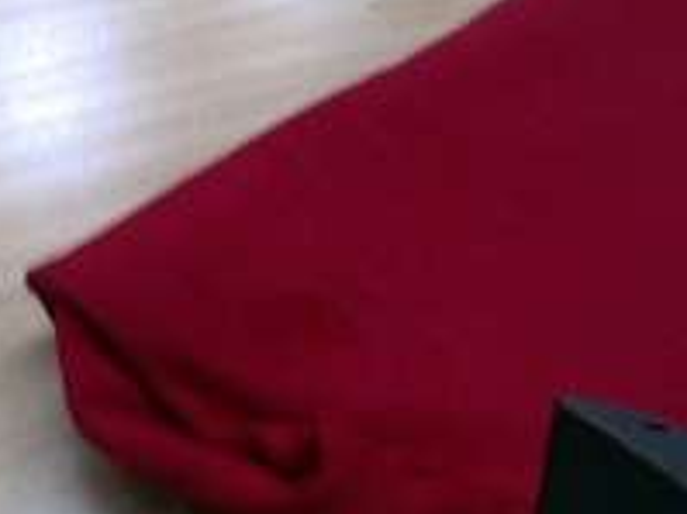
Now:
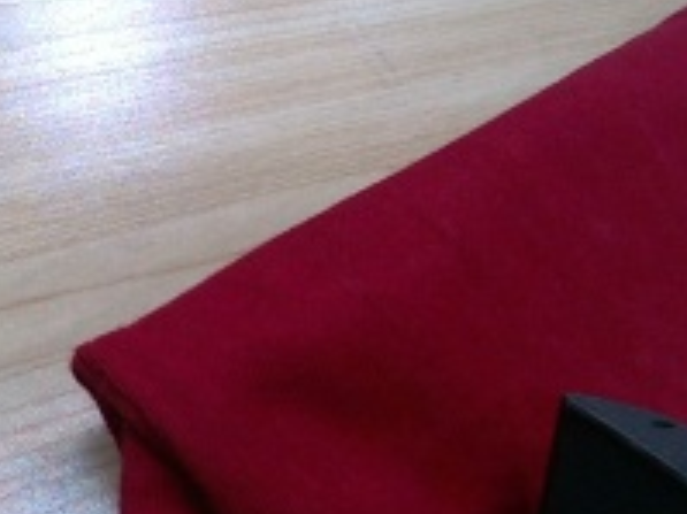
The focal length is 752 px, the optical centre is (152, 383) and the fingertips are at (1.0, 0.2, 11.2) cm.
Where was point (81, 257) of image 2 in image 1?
[37, 239]
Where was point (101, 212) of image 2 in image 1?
[50, 211]
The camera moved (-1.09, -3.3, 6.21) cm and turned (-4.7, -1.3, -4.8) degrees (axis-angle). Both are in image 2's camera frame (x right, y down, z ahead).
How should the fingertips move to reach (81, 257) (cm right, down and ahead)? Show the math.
In image 1: (37, 239)
Lens distortion: small
Without the rotation = (37, 239) rotated by (4.7, 1.3, 4.8) degrees = (68, 166)
Parallax in y = 166 - 257 = -91 px
Pixels from centre = 166 - 383 = -217 px
Depth = (focal length * move down - pixels from centre * move ahead) / parallax = (752 * (-3.3) - (-217) * 6.21) / (-91) = (-2481.6 - (-1347.57)) / (-91) = -1134.03 / (-91) = 12.5 cm
Right of the camera = (x - centre x) * depth / focal length = (81 - 152) * 12.5 / 752 = -1.2 cm
Down from the camera = (y - centre y) * depth / focal length = (257 - 383) * 12.5 / 752 = -2.1 cm
Offset = (right, down, depth) - fingertips = (-1.2, -2.1, 12.5) - (1.0, 0.2, 11.2) = (-2.2, -2.3, 1.3) cm
Would the fingertips close on that exact spot? no
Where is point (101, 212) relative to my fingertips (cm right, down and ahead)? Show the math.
In image 1: (50, 211)
Lens distortion: small
Without the rotation = (50, 211) rotated by (4.7, 1.3, 4.8) degrees = (83, 138)
Parallax in y = 138 - 212 = -74 px
Pixels from centre = 138 - 383 = -245 px
Depth = (focal length * move down - pixels from centre * move ahead) / parallax = (752 * (-3.3) - (-245) * 6.21) / (-74) = (-2481.6 - (-1521.45)) / (-74) = -960.15 / (-74) = 13.0 cm
Right of the camera = (x - centre x) * depth / focal length = (101 - 152) * 13.0 / 752 = -0.9 cm
Down from the camera = (y - centre y) * depth / focal length = (212 - 383) * 13.0 / 752 = -3.0 cm
Offset = (right, down, depth) - fingertips = (-0.9, -3.0, 13.0) - (1.0, 0.2, 11.2) = (-1.9, -3.2, 1.8) cm
Would the fingertips close on that exact spot? no
